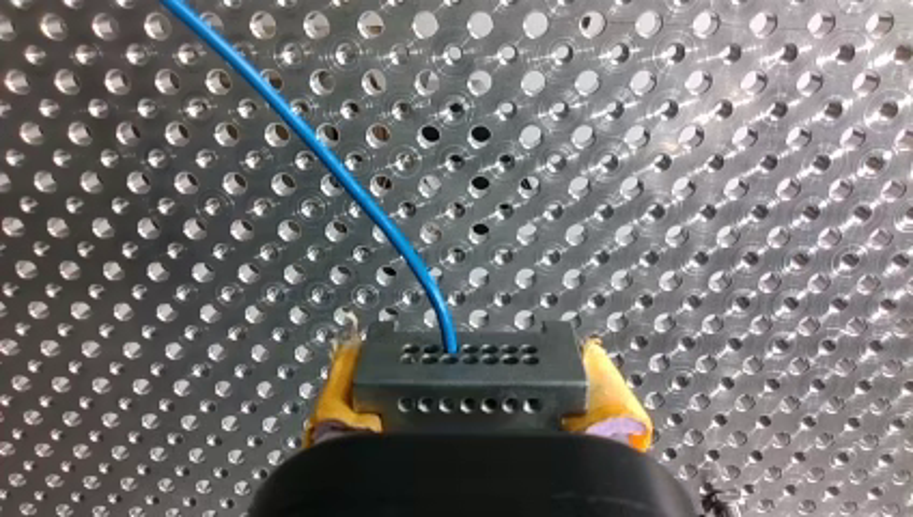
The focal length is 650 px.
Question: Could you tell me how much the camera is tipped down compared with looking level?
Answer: Approximately 67 degrees

